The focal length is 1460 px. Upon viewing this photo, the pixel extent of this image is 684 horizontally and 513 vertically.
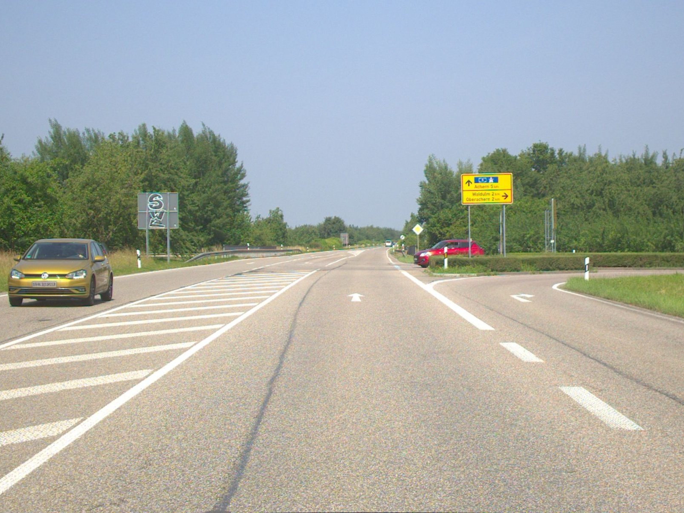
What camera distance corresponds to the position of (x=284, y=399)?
13.3m

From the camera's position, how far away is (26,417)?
12.1 m

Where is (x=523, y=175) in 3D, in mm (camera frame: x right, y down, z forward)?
(7863, -3501, 63265)

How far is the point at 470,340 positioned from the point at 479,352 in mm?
2190

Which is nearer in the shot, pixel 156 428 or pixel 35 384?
pixel 156 428

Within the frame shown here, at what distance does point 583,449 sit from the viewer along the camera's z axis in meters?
10.3

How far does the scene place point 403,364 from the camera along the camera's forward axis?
16.9 metres

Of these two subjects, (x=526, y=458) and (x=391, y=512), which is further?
(x=526, y=458)

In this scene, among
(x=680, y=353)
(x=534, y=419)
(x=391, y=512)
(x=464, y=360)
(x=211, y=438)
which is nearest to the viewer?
(x=391, y=512)

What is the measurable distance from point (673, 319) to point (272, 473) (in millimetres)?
18511

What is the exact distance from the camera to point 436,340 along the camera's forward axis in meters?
20.5

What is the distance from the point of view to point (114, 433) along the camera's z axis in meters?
11.1

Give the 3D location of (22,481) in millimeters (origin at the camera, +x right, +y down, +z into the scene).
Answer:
(-1947, 1362, 8968)

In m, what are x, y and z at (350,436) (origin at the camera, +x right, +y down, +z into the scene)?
(0.07, 1.32, 10.85)

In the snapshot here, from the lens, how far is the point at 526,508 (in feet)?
26.8

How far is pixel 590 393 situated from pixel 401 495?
579cm

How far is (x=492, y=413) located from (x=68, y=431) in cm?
359

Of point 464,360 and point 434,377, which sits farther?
point 464,360

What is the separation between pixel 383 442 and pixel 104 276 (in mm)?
21981

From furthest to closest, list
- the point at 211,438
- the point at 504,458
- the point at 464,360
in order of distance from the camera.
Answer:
1. the point at 464,360
2. the point at 211,438
3. the point at 504,458

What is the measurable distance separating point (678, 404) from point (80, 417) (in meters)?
5.27

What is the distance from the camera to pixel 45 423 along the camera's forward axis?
458 inches

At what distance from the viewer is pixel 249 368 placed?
16325mm
